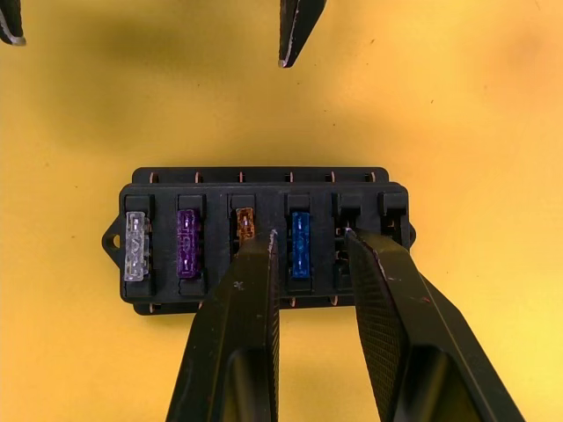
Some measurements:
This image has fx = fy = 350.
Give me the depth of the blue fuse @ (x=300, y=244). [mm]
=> 111 millimeters.
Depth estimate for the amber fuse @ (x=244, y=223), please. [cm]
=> 11.0 centimeters.
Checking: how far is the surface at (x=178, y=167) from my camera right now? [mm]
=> 119 millimeters.
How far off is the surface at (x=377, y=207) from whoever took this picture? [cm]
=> 11.5 centimeters.
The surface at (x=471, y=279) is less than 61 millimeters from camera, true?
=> No.
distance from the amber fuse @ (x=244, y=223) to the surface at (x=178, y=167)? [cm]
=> 3.2 centimeters.
